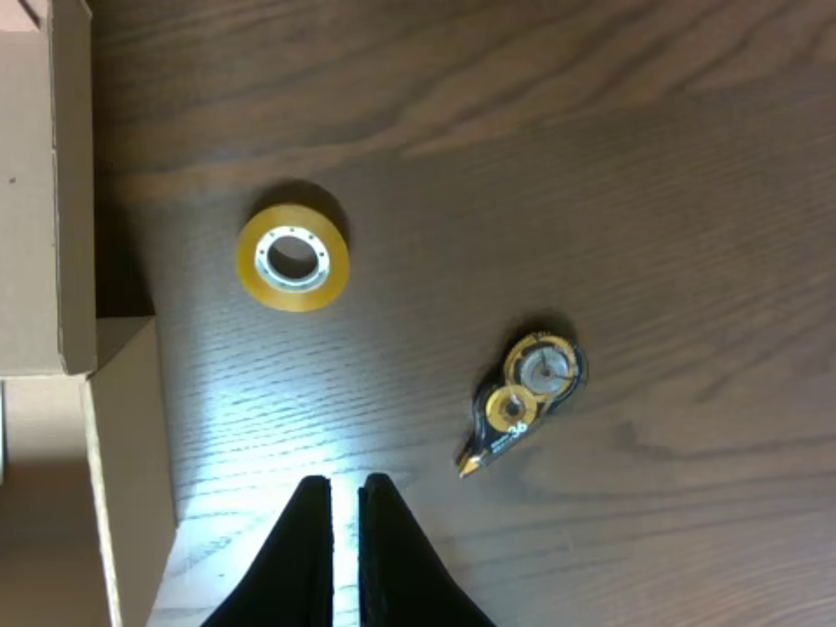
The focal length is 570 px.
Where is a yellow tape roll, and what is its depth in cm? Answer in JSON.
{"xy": [286, 293], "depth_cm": 28.7}
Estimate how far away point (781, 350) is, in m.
0.334
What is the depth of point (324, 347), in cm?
31.3
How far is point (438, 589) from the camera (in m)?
0.061
